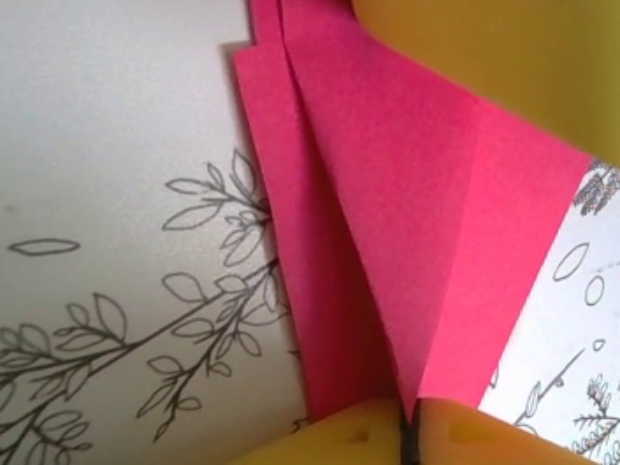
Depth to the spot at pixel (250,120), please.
Around 7.5 centimeters

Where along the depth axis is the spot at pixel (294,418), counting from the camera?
Around 8.8 centimeters

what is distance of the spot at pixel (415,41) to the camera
Around 6.8 centimeters

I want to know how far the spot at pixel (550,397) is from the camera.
Around 12.3 centimeters

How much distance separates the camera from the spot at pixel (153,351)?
Around 7.5 centimeters

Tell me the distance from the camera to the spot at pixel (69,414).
Around 7.1 centimeters

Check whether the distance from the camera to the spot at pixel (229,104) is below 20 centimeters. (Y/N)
Y

